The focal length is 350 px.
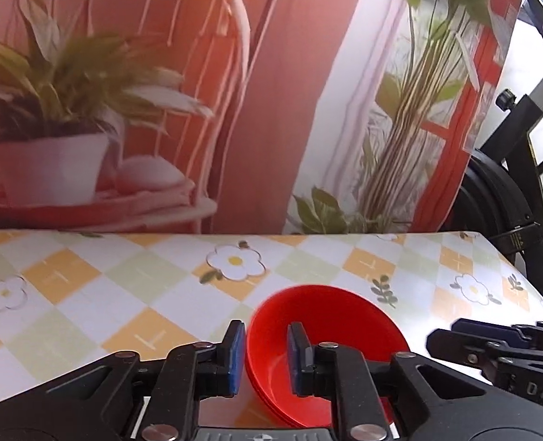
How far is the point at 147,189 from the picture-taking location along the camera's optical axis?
431mm

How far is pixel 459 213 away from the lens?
2.571 feet

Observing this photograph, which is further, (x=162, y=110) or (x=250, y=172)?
(x=250, y=172)

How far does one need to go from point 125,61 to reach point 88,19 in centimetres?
6.4

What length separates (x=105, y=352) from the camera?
0.759ft

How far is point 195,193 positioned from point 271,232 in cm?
14.8

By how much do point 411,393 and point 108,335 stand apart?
23.9 cm

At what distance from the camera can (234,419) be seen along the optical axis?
216mm

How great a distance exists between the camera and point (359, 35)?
0.41m

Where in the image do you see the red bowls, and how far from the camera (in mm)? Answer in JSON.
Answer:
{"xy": [345, 315], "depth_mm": 260}

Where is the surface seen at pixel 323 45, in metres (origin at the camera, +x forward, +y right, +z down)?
(0.397, 0.065, -0.218)

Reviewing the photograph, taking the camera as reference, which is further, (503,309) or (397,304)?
(503,309)

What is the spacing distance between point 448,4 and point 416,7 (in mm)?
72

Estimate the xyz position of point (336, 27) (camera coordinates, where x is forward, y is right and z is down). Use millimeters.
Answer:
(386, 80, -239)

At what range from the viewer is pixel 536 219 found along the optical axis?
2.052 feet

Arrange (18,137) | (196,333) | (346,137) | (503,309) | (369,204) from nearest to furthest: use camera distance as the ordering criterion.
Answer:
(196,333)
(18,137)
(503,309)
(346,137)
(369,204)

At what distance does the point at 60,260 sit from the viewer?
0.29m

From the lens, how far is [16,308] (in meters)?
0.23
